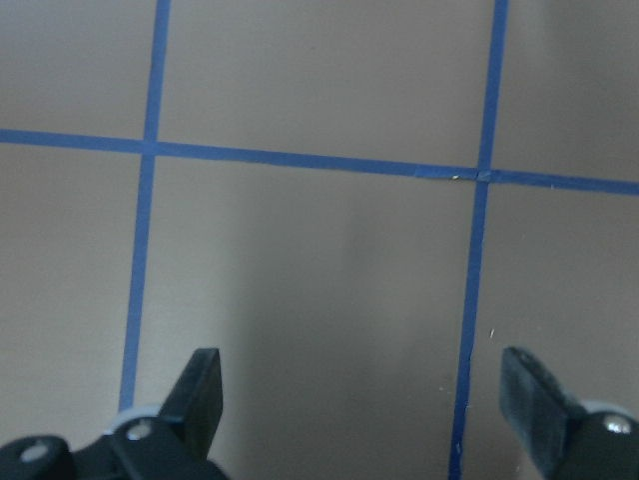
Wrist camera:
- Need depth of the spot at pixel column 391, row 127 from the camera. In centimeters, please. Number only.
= 33.8
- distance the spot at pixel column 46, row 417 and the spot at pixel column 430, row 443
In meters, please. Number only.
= 0.272
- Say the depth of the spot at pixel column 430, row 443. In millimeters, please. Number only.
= 337
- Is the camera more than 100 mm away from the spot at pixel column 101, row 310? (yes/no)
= Yes.
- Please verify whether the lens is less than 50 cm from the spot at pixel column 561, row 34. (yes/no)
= Yes.
